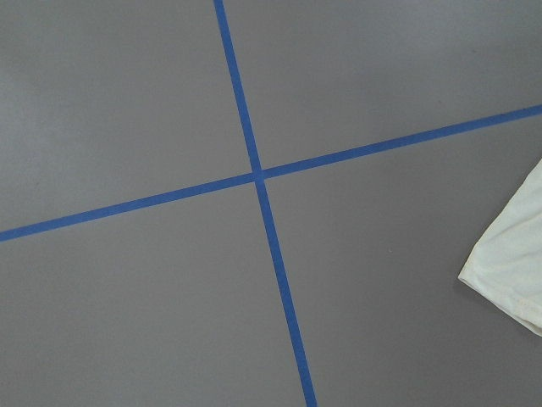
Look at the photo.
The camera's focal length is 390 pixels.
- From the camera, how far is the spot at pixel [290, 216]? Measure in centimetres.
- approx. 40.1 cm
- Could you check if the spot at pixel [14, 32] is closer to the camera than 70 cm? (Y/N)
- Y
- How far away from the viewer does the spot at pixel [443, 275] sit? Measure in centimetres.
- approx. 38.8 cm
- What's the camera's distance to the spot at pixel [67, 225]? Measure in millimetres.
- approx. 403 mm
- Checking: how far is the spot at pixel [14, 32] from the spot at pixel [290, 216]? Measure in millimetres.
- approx. 373 mm
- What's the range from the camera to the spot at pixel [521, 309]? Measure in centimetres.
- approx. 37.7 cm
